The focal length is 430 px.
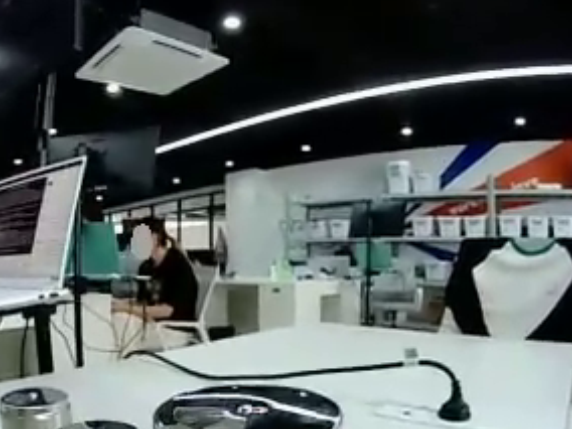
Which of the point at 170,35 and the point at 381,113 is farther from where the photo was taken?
the point at 381,113

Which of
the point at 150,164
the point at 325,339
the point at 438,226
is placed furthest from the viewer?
the point at 438,226

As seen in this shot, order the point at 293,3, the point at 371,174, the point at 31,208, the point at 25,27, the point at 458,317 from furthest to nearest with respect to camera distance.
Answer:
1. the point at 371,174
2. the point at 293,3
3. the point at 458,317
4. the point at 31,208
5. the point at 25,27

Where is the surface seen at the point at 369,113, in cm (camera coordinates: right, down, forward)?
(107.5, -132.5, 534.2)

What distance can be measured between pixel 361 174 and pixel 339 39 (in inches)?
94.06

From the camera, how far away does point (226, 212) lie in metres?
5.818

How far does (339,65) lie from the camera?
13.474ft

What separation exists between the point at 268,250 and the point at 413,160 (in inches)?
91.57

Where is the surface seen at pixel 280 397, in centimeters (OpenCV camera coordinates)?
(-0.1, 5.3, 11.6)

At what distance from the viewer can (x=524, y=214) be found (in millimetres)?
4385

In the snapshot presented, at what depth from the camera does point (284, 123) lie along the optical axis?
5.592 meters

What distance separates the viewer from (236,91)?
4.643 metres

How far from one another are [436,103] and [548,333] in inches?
176.94

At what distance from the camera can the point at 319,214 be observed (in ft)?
19.224

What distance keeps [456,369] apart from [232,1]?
3.192 metres

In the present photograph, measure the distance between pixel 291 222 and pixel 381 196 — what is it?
130.1 centimetres

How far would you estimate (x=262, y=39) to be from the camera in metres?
3.659

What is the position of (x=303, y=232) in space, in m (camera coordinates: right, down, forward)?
(0.233, 0.245, 5.831)

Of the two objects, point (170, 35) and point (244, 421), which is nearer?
point (244, 421)

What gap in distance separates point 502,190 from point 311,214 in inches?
102.16

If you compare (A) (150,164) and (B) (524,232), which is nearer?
(A) (150,164)

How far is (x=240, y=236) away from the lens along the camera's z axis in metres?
5.798

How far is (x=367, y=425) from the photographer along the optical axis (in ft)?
1.267
